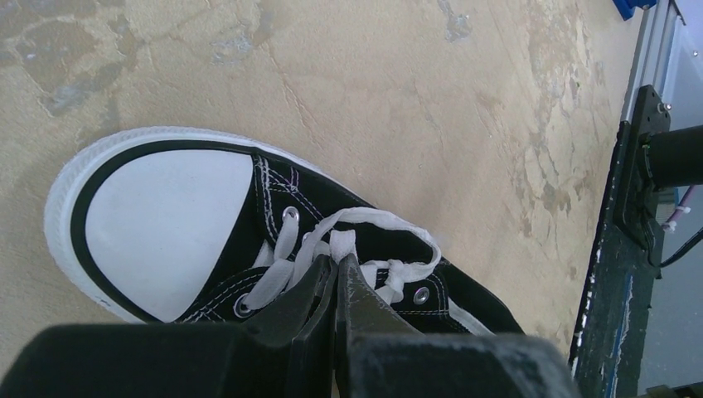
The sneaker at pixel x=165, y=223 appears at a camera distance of 12.0 centimetres.
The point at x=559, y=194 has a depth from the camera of 32.5 centimetres.
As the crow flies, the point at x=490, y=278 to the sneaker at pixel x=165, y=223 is 22.5 centimetres.
